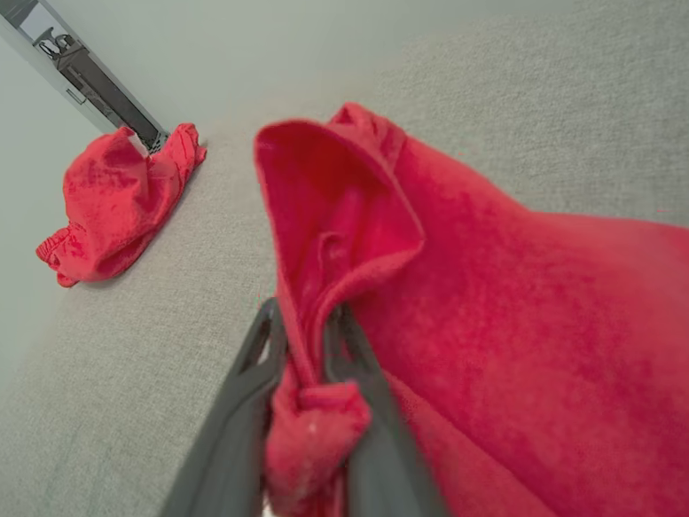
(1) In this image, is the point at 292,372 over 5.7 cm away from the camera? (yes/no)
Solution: Yes
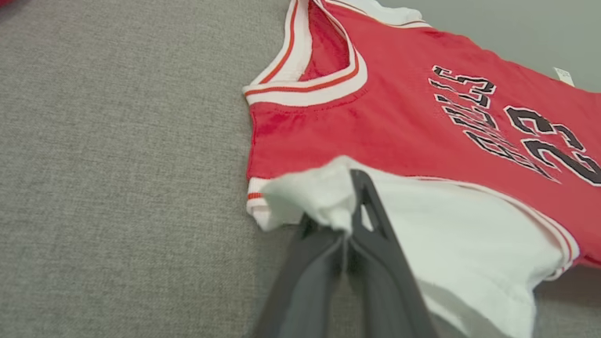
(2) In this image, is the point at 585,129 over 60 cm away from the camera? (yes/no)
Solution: No
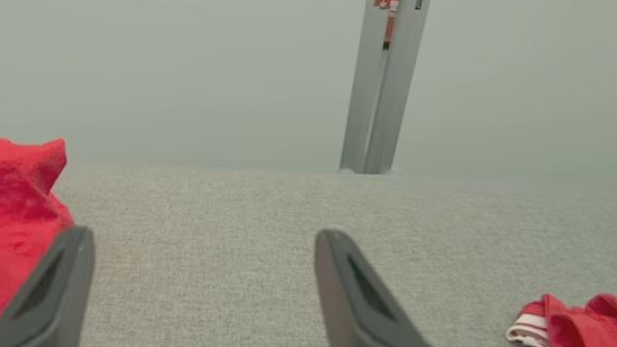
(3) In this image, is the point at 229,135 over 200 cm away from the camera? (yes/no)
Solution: No
